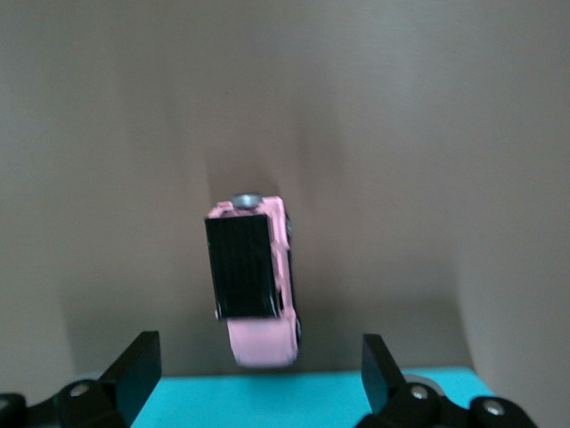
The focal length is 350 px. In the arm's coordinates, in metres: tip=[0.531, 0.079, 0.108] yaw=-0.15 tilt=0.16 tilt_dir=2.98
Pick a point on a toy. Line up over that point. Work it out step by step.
Toy: at (252, 281)
Where the gripper would land: (285, 294)
Offset right in the picture ≈ -0.020 m
Offset up in the picture ≈ 0.011 m
Picture right, in the arm's axes = (cos(yaw), sin(yaw)) = (cos(-0.15), sin(-0.15)) = (0.989, -0.149)
Picture up, in the arm's axes = (-sin(yaw), cos(yaw)) = (0.149, 0.989)
Move = offset right × picture right + offset up × picture up = -0.020 × (0.989, -0.149) + 0.011 × (0.149, 0.989) = (-0.018, 0.014) m
New position = tip + move = (0.531, 0.079) + (-0.018, 0.014) = (0.513, 0.093) m
Length of the move = √((-0.018)² + 0.014²) = 0.023 m
Lined up to begin with (within 0.02 m)? 0.023 ≥ 0.02, so no
